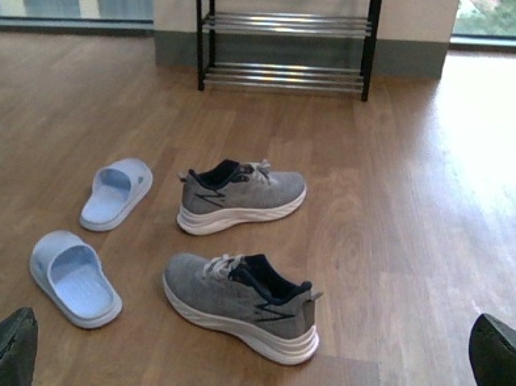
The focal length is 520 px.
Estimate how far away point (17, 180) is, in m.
1.17
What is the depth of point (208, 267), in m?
0.80
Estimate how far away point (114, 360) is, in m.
0.74
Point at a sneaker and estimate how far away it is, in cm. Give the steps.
Position in the image: (235, 296)
Edges: (169, 261), (315, 330)
Size in pixels = √((315 - 169)² + (330 - 261)²) = 161 px
Real size ≈ 25.4 cm
Distance from the camera = focal length × real size / size in pixels = 520 × 25.4 / 161 = 82.0 cm
